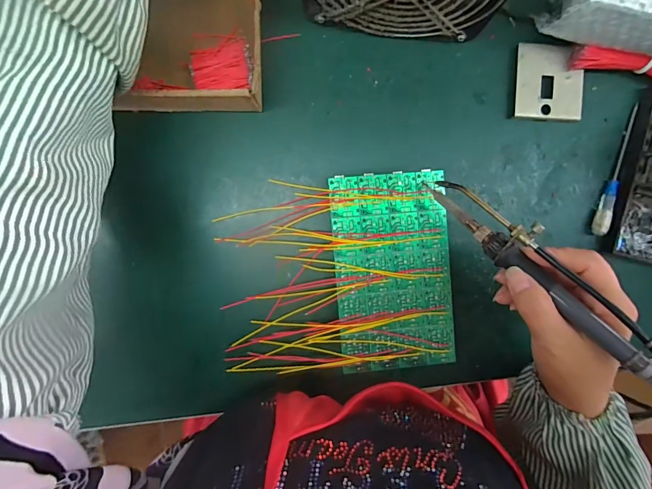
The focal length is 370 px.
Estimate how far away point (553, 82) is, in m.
0.329
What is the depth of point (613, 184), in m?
0.340
